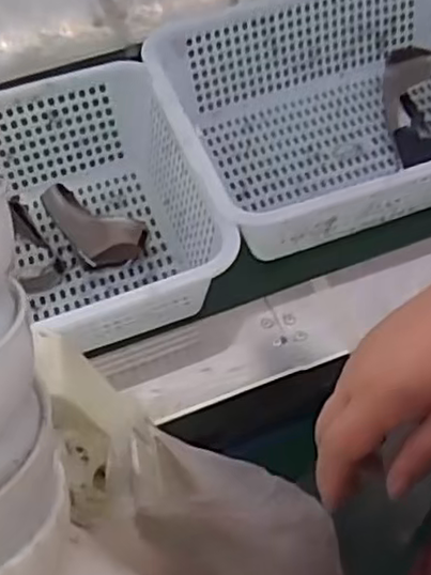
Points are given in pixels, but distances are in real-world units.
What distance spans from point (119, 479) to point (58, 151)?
56.6 centimetres

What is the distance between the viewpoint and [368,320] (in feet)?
2.170

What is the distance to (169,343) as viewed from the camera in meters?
0.663

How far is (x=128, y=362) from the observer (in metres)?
0.653

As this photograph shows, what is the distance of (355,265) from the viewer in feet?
2.281

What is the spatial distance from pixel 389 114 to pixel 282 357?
12.84 inches

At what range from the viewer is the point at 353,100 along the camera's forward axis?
86.4cm

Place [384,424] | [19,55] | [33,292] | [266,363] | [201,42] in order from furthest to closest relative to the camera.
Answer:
[19,55] → [201,42] → [33,292] → [266,363] → [384,424]

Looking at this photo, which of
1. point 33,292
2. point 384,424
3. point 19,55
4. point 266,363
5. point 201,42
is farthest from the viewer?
point 19,55

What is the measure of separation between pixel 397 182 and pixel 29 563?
512 mm

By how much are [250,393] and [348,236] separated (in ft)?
0.692

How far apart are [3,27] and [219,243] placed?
0.541 metres

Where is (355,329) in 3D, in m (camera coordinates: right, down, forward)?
(0.128, 0.039, 0.661)

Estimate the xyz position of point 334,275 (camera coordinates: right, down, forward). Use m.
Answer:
(0.112, -0.012, 0.687)

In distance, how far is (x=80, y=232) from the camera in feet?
2.362

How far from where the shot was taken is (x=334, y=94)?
2.841ft

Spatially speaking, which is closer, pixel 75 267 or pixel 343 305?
pixel 343 305

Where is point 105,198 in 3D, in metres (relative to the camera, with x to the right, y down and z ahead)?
(-0.119, -0.097, 0.800)

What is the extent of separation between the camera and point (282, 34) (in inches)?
32.80

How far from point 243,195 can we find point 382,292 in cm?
19.6

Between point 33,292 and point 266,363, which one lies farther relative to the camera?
point 33,292

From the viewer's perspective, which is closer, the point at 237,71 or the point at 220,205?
the point at 220,205

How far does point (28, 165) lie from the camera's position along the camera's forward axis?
790 millimetres
